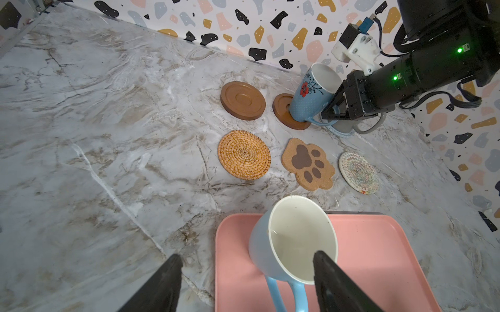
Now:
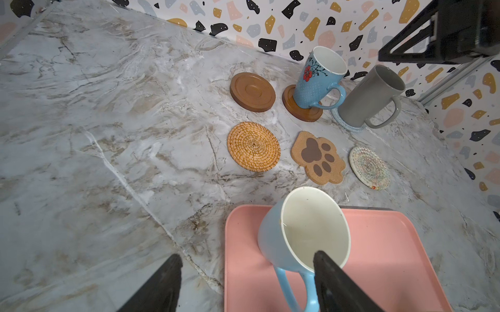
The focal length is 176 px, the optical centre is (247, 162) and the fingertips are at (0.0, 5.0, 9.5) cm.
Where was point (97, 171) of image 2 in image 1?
[84, 185]
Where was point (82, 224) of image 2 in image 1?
[68, 239]
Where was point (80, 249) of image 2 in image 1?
[65, 265]
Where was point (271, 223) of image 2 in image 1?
[260, 233]
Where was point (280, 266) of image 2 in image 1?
[270, 275]
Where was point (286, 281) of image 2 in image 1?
[276, 290]
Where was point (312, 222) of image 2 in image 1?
[301, 230]
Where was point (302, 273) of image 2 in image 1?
[291, 283]
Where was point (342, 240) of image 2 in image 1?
[330, 247]
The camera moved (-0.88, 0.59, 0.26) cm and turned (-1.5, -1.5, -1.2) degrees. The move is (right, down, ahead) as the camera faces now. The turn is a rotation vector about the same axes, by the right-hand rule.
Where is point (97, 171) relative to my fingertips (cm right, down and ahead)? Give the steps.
Same point in image 1: (84, 185)
Lens distortion: small
With the camera's turn undone = (84, 185) rotated by (1.5, 1.5, 1.2) degrees = (92, 177)
Shift in y = 177 - 171 = 6 px, too small to triangulate
Depth by eye ≈ 24.3 cm
Right of the camera = (x - centre x) · depth / focal length = (97 - 247) · 24.3 / 176 = -20.7 cm
Down from the camera = (y - centre y) · depth / focal length = (171 - 162) · 24.3 / 176 = 1.2 cm
Offset = (right, down, depth) - fingertips = (-20.7, 1.2, 24.3) - (0.0, 5.0, 9.5) = (-20.7, -3.8, 14.8) cm
Would closing now pinch that exact spot? no
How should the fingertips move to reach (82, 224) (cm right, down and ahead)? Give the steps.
Same point in image 1: (68, 239)
Lens distortion: small
With the camera's turn undone = (68, 239) rotated by (1.5, 1.5, 1.2) degrees = (77, 228)
Shift in x = 77 - 82 = -5 px, too small to triangulate
Depth by eye ≈ 21.3 cm
Right of the camera ≈ -20.0 cm
Down from the camera ≈ 7.0 cm
Offset = (right, down, depth) - fingertips = (-20.0, 7.0, 21.3) - (0.0, 5.0, 9.5) = (-20.0, 2.0, 11.8) cm
Would closing now pinch that exact spot? no
